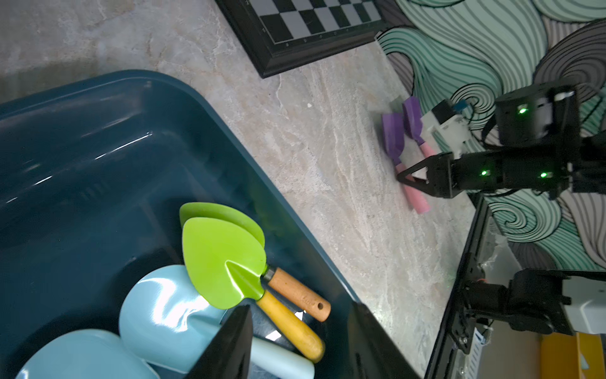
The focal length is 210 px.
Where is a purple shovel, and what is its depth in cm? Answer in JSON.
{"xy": [392, 120], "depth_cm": 42.7}
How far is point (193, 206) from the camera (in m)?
0.216
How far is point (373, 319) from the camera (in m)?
0.082
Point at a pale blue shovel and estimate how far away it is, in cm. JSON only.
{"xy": [169, 321], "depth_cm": 19.1}
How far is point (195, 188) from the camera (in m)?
0.235
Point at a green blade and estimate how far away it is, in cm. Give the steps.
Position in the image: (224, 254)
Opposite edges: (184, 262), (265, 265)
Apparent span = √((265 − 184)² + (265 − 262)²) = 81 px
Physical span ≈ 8.2 cm
Distance from the camera = focal length × physical span ÷ apparent span = 210 × 8.2 ÷ 81 = 21.3 cm
